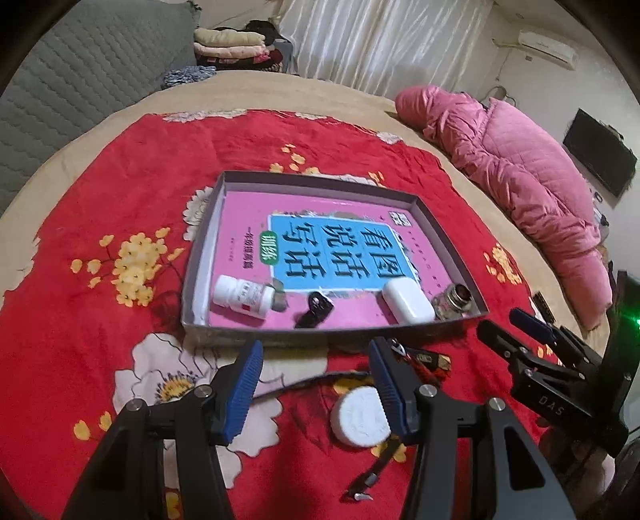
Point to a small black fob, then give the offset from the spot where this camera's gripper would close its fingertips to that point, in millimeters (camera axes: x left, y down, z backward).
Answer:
[315,308], offset (1, -12, -65)

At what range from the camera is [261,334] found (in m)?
0.168

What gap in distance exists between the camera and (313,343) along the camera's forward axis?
191 millimetres

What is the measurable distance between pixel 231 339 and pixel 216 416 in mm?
108

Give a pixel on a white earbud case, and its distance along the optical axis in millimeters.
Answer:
[406,300], 224 millimeters

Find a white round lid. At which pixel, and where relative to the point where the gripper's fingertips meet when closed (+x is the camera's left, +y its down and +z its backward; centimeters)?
(360, 416), offset (-3.2, 6.7, -3.0)

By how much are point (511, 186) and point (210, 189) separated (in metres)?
0.816

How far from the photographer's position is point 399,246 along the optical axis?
0.310m

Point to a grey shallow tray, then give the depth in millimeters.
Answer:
(199, 256), 207 millimeters

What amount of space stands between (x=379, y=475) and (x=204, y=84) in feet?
4.164

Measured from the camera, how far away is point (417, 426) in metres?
0.064

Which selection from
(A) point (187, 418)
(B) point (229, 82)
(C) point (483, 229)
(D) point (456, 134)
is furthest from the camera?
(B) point (229, 82)

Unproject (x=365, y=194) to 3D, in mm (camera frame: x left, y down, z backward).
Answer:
(-72, -129, -350)

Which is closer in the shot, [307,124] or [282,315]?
[282,315]

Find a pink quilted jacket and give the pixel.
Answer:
(520, 171)

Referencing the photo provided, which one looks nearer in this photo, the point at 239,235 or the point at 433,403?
the point at 433,403

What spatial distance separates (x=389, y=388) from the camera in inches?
3.26

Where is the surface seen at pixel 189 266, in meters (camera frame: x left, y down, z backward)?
(0.104, -0.011, -0.181)

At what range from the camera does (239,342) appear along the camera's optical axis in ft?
0.577

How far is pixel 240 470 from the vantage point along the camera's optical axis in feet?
0.410

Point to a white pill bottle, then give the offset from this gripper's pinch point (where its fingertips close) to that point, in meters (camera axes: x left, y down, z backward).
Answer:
(239,296), offset (0.059, -0.022, -0.052)

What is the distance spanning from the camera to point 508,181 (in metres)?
0.556

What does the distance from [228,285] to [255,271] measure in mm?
50
